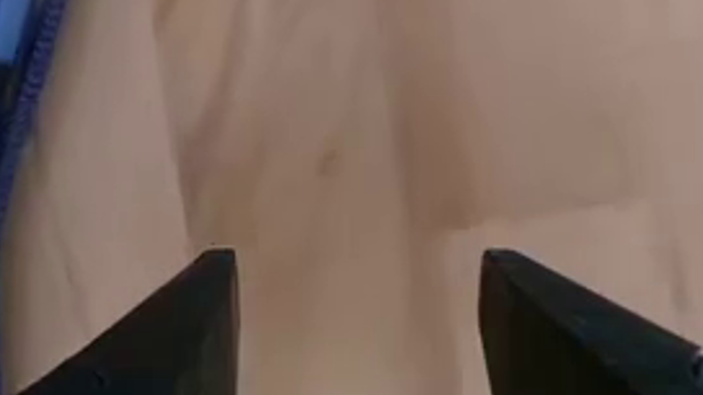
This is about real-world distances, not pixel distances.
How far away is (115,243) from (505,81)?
0.288 ft

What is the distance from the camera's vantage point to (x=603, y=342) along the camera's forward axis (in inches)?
3.19

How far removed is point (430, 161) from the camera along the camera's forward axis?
6.84 inches

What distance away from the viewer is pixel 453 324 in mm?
176

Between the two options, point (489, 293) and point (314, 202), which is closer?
point (489, 293)

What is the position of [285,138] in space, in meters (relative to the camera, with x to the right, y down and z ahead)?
(-0.014, -0.013, 0.173)

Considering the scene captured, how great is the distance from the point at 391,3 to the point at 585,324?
0.102m

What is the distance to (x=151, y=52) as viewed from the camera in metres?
0.172

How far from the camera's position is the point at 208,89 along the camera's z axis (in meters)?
0.172

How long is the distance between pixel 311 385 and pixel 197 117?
0.061m

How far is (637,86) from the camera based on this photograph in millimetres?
173

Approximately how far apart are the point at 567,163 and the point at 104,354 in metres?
0.121

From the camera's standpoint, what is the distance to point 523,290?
3.68 inches

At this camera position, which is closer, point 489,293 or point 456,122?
point 489,293

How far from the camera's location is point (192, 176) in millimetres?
174

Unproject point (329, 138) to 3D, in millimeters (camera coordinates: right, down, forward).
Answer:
(-5, -12, 173)

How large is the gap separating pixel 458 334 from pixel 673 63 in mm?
70

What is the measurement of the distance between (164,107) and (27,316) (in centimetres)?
5.3

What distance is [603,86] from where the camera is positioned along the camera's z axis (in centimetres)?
17.3

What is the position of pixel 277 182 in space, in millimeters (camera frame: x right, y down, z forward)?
(-16, -3, 174)
